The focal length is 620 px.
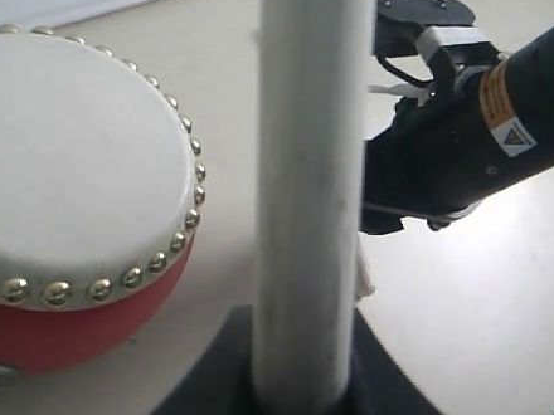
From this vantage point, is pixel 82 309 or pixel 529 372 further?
pixel 529 372

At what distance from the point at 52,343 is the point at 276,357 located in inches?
6.72

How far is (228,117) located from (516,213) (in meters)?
0.271

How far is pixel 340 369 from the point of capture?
0.082 meters

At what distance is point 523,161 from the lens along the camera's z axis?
10.99 inches

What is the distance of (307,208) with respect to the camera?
73mm

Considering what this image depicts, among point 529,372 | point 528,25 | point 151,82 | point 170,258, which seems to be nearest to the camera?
point 170,258

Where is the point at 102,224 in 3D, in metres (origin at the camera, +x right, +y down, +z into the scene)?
(-0.061, 0.006, 0.221)

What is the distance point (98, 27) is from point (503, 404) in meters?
0.371

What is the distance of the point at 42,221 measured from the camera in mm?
210

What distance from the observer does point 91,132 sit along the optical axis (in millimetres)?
235

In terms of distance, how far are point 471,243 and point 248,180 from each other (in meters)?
0.192

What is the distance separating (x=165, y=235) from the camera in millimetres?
236

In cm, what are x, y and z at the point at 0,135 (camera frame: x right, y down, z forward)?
(-9.5, -2.5, 21.7)

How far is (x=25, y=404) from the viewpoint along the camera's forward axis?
0.290 meters

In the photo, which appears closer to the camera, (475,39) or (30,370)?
(30,370)

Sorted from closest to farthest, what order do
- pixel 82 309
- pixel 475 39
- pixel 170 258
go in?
pixel 82 309
pixel 170 258
pixel 475 39

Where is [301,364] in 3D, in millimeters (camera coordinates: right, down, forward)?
(3, 20, 80)

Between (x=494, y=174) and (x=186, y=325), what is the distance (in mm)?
180

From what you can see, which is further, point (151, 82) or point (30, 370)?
point (151, 82)

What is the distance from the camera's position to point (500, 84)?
27.4 centimetres

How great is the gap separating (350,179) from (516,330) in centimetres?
43.5

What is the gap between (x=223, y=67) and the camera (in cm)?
45.2
